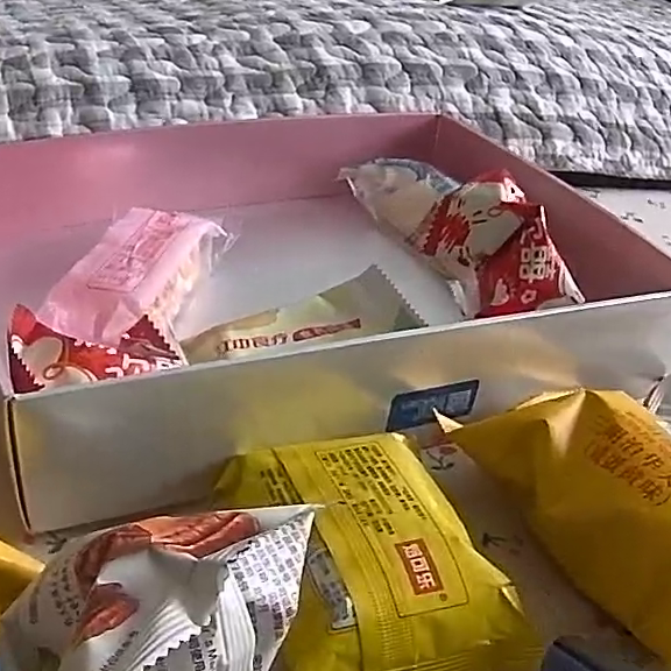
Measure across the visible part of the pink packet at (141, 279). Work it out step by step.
True size ≈ 4.0 cm
Edge pixels: (91, 250), (183, 304)
Apparent size = √((183 - 91)² + (304 - 250)²) = 107 px
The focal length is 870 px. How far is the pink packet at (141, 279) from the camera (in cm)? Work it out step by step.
Distance = focal length · true size / apparent size = 870 · 4.0 / 107 = 32.5 cm
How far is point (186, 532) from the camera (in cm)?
17.6
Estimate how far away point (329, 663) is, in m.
0.190
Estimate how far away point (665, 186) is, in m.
0.528
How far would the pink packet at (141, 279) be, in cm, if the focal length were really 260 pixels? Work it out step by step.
Distance = focal length · true size / apparent size = 260 · 4.0 / 107 = 9.7 cm
